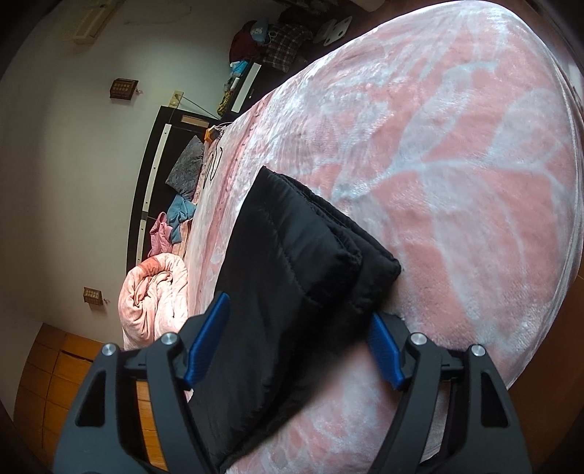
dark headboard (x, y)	(153, 175)
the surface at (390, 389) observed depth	0.08 m
